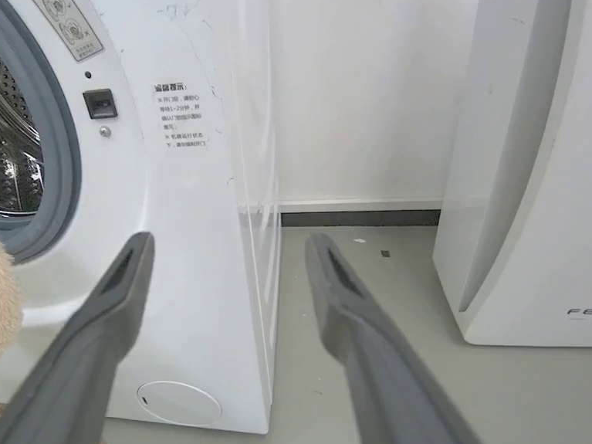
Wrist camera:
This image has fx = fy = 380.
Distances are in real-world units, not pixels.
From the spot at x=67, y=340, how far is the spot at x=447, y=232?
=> 27.4 inches.
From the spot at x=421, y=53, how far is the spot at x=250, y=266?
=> 21.7 inches.
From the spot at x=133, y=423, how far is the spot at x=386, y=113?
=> 27.6 inches.
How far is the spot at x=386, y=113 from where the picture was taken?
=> 30.4 inches.
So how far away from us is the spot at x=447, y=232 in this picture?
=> 27.5 inches.
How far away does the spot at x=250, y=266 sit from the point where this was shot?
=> 14.0 inches.
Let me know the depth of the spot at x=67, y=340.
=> 2.7 inches.
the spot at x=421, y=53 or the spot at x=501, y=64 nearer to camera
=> The spot at x=501, y=64.
